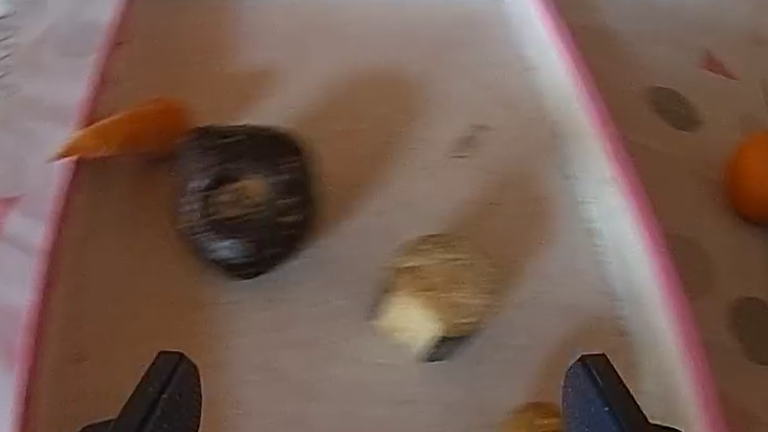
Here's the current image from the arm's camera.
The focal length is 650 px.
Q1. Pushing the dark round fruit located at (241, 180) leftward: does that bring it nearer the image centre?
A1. No

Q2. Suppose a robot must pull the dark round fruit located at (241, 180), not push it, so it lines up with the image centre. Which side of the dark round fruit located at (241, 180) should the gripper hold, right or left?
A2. Right

